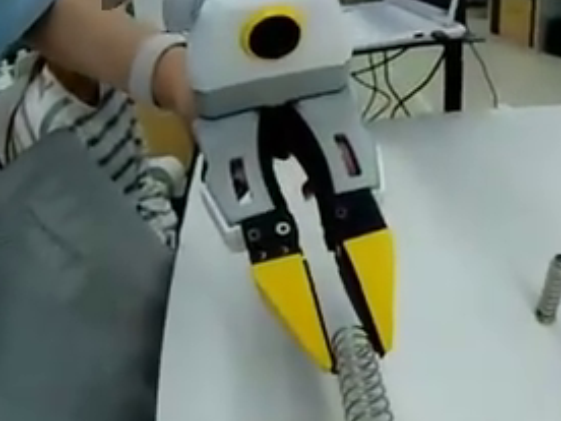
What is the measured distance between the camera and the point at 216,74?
184 millimetres

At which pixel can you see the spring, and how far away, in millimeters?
(366, 385), 142 millimeters

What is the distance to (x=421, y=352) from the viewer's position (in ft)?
0.883

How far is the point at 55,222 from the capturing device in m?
0.317

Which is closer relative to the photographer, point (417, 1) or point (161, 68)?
point (161, 68)

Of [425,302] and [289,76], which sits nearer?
[289,76]

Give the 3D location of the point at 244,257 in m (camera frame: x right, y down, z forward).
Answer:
(-0.034, 0.043, 0.400)

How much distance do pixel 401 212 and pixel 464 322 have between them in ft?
0.516

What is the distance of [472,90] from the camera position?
2988 millimetres

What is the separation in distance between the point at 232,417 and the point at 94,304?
0.142 metres

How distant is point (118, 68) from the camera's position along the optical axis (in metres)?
0.286

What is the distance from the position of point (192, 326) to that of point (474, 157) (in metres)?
0.387

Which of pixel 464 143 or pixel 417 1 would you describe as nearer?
pixel 464 143

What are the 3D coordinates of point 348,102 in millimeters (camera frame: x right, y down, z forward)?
(32, -54, 209)

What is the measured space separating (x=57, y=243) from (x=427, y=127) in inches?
19.83

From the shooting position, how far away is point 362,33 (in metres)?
0.557

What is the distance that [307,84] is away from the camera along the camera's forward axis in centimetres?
19.9

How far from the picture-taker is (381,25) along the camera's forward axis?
583 mm
